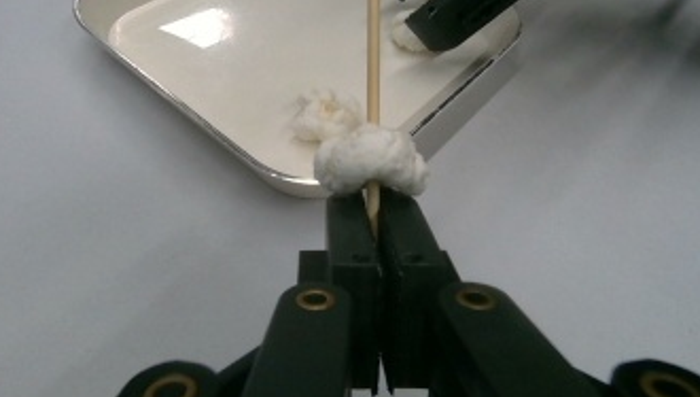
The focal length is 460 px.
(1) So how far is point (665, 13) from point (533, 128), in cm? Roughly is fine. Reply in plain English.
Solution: Straight-line distance, point (665, 13) to point (533, 128): 13 centimeters.
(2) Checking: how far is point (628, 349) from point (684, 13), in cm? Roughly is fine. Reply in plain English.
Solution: As the crow flies, point (628, 349) to point (684, 13) is 21 centimeters.
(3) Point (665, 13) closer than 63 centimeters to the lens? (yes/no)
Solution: Yes.
